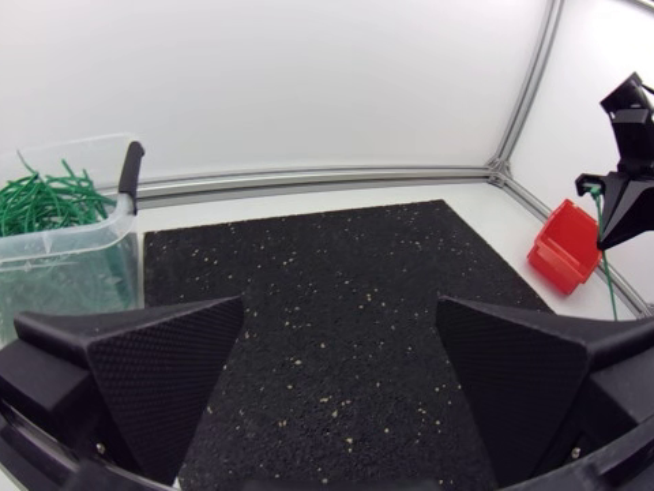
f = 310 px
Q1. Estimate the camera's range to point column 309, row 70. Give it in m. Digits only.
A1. 0.477

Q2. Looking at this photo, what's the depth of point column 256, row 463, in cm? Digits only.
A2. 22.3

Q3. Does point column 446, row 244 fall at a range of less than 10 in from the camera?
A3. No

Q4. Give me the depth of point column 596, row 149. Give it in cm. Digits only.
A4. 56.6

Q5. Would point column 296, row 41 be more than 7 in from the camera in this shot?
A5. Yes

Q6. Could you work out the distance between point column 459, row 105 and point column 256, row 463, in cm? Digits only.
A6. 81.0

